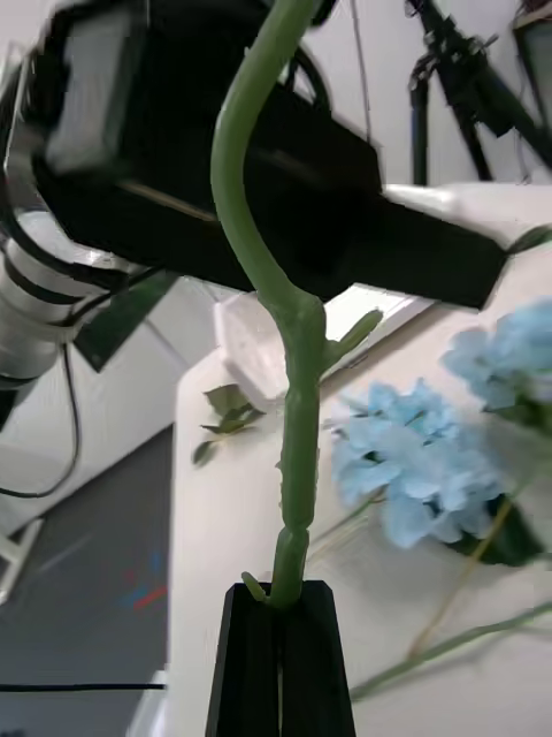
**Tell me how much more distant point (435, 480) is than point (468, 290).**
18.9 centimetres

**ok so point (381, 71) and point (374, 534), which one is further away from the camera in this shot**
Point (381, 71)

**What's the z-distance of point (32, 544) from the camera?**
264.5 centimetres

